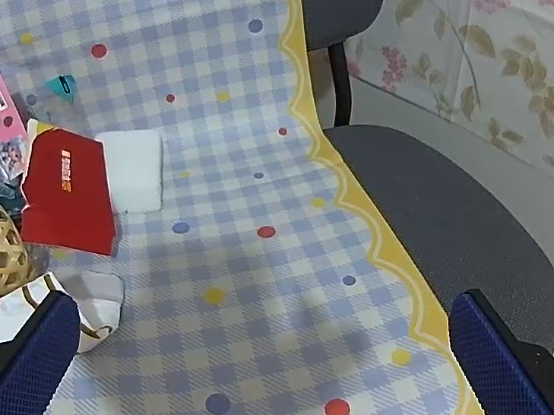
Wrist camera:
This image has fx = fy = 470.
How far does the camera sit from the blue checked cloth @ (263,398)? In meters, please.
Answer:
0.266m
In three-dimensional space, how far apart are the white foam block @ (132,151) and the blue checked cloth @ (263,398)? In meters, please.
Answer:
0.265m
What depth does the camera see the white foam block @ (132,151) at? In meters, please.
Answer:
0.438m
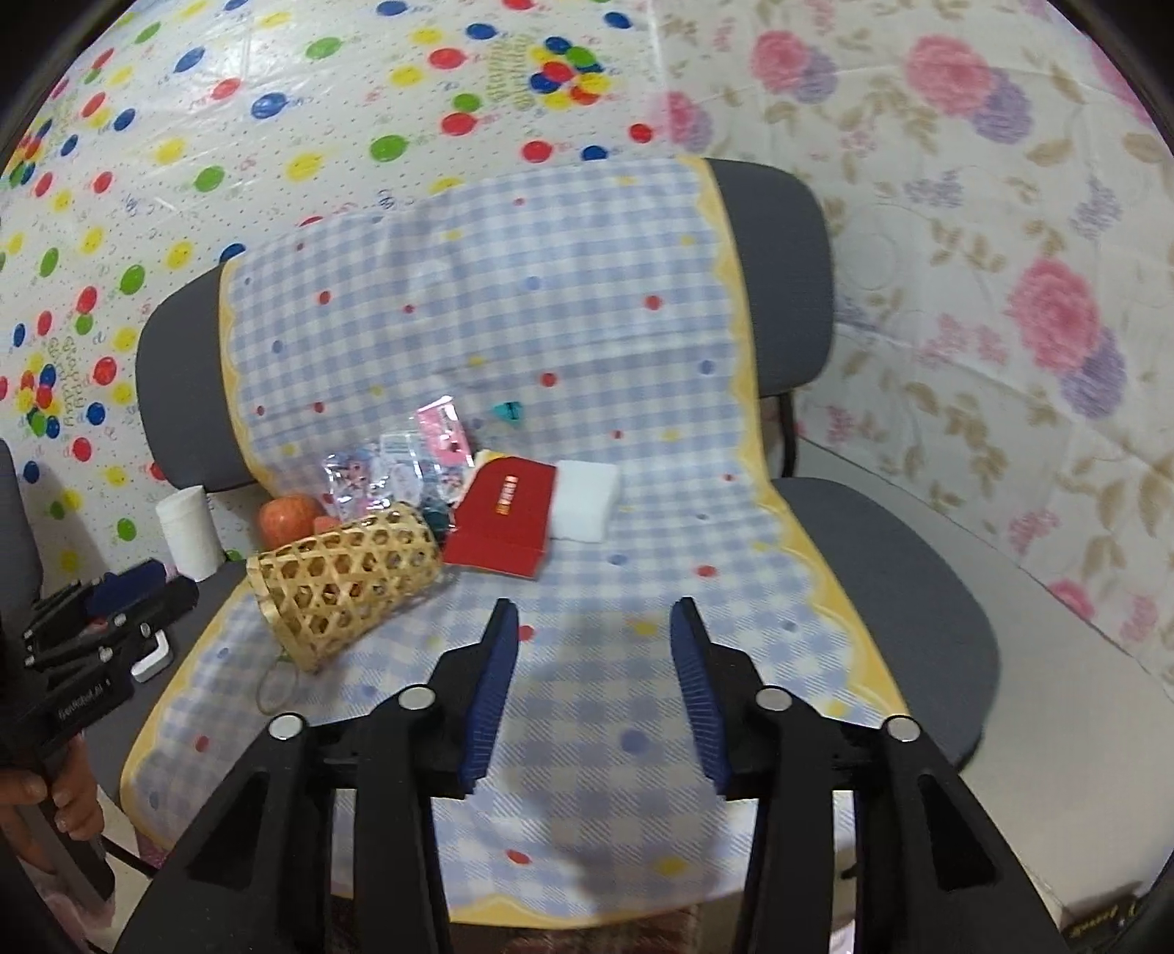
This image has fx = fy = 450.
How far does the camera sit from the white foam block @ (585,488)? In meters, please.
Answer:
0.419m
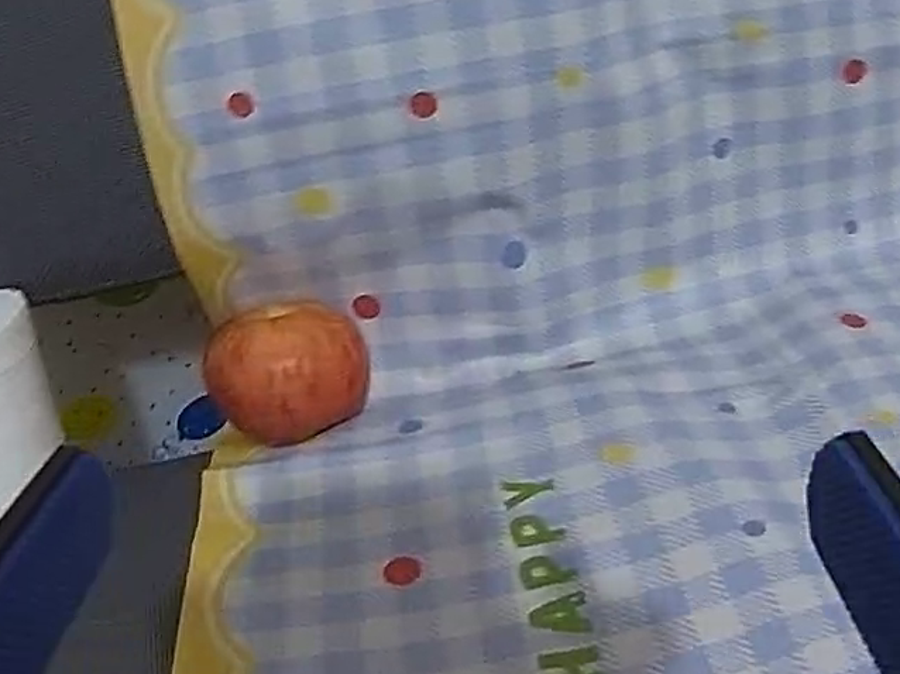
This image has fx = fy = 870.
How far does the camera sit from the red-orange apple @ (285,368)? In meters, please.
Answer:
0.397m
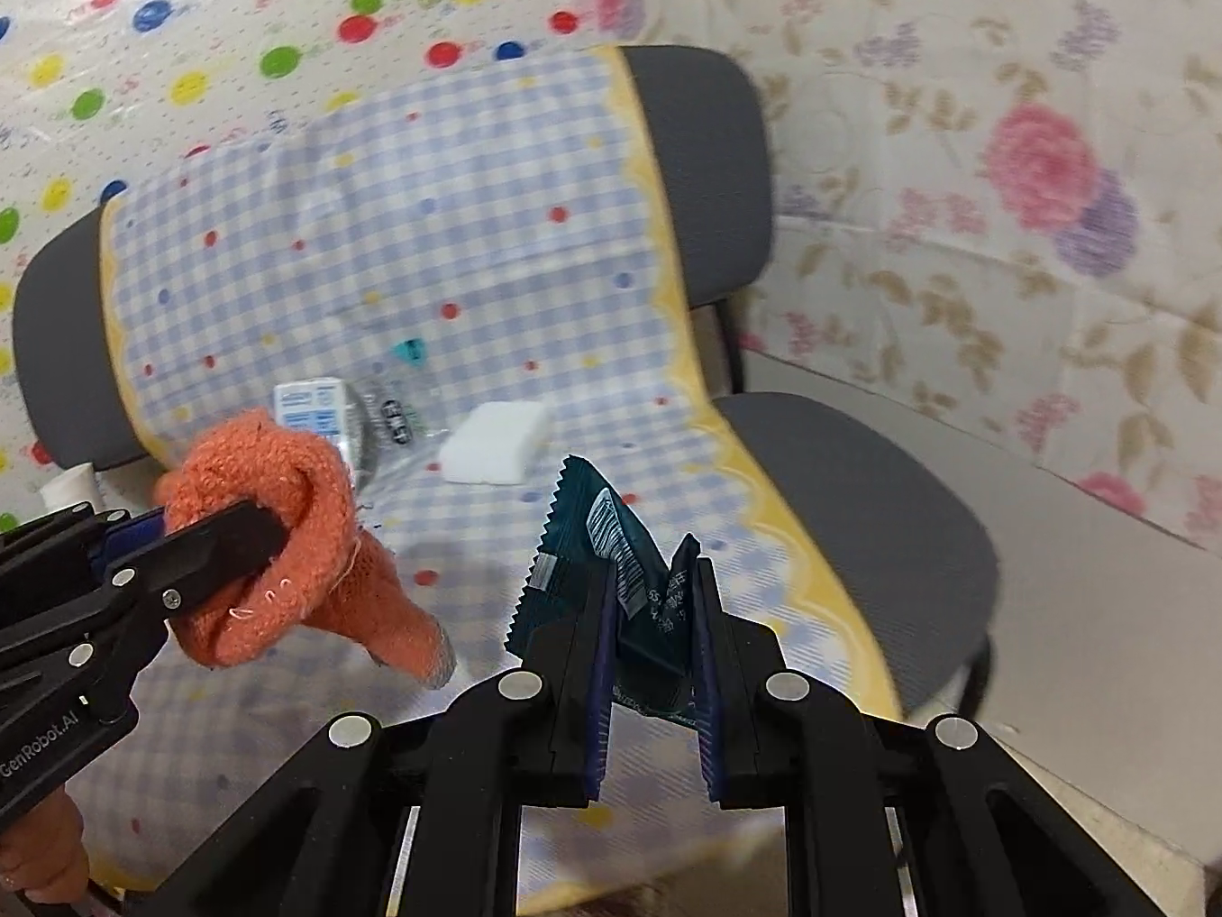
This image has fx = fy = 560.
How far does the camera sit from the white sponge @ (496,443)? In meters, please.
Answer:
0.425m
